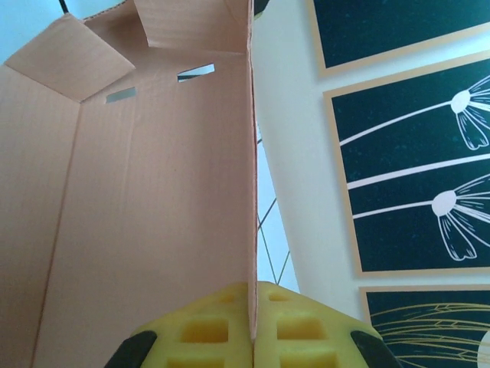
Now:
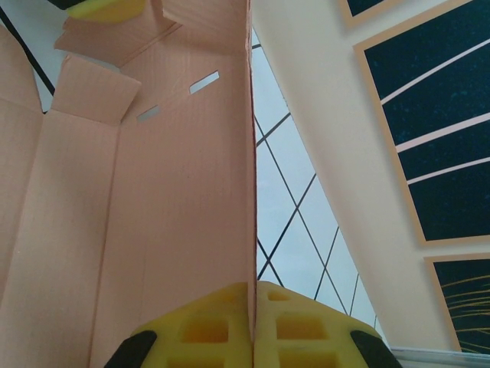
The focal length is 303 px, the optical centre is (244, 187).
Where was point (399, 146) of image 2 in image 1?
[349, 184]
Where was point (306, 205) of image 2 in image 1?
[267, 226]
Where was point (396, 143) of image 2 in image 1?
[347, 181]
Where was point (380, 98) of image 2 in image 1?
[340, 140]
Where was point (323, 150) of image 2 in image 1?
[284, 178]
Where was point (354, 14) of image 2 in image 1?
[327, 66]
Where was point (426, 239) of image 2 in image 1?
[363, 270]
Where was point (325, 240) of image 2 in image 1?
[279, 261]
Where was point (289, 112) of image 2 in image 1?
[261, 138]
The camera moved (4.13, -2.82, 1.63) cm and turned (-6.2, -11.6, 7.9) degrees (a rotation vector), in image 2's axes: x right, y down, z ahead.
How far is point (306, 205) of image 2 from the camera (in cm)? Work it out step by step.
Same point in image 1: (267, 226)
Lens distortion: small
Without the rotation = (267, 226) rotated by (6.2, 11.6, -7.9) degrees = (333, 186)
Shift in x = 333 − 306 = 27 px
Pixels from centre = 333 − 244 = 89 px
Depth = (focal length × move right − pixels from centre × move ahead) ÷ shift = (303 × 4.13 − 89 × 1.63) ÷ 27 = (1251.39 − 145.07) ÷ 27 = 1106.32 ÷ 27 = 41.0 cm
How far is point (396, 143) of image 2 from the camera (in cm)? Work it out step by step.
Same point in image 1: (347, 181)
Lens distortion: small
Without the rotation = (347, 181) rotated by (6.2, 11.6, -7.9) degrees = (419, 126)
Shift in x = 419 − 396 = 23 px
Pixels from centre = 419 − 244 = 175 px
Depth = (focal length × move right − pixels from centre × move ahead) ÷ shift = (303 × 4.13 − 175 × 1.63) ÷ 23 = (1251.39 − 285.25) ÷ 23 = 966.14 ÷ 23 = 42.0 cm
